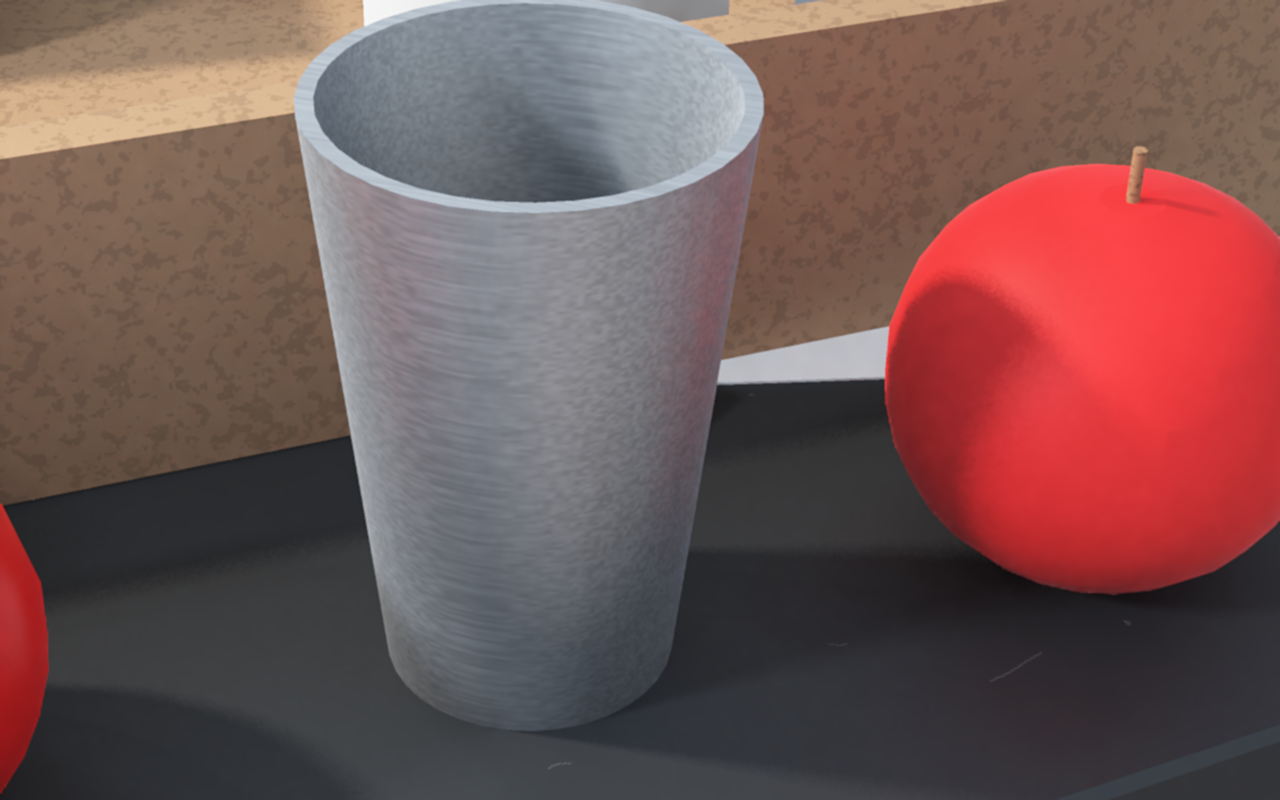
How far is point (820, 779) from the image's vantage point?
427 mm

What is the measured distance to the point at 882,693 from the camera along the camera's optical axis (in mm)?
446

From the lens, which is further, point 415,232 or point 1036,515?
point 1036,515

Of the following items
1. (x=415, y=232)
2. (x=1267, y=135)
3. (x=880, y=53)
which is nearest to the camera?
(x=415, y=232)

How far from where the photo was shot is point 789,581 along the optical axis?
1.549 ft

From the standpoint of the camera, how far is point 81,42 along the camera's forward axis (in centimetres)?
64.6

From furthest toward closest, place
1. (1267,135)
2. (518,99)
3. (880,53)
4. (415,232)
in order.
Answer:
(1267,135) → (880,53) → (518,99) → (415,232)

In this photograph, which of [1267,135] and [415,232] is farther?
[1267,135]

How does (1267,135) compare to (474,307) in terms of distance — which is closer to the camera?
(474,307)

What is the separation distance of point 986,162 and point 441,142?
0.489ft

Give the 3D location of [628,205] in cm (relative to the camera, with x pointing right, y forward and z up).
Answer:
(-0.2, 36.8, 2.9)

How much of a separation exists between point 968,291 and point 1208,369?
44 mm

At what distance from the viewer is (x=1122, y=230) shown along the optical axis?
436 mm

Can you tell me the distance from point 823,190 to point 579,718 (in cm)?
13.9

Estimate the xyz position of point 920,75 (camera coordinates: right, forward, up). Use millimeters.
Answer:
(58, 513, 67)

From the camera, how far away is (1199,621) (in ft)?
1.53

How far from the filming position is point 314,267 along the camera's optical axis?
0.48 meters

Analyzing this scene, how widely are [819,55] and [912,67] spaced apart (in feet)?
0.07

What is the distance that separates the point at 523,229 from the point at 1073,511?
4.83 inches

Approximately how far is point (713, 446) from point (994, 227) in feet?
0.29

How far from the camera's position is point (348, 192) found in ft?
1.23

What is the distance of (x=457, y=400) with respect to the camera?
15.32 inches

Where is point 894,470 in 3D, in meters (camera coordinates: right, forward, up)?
(0.051, 0.503, -0.014)
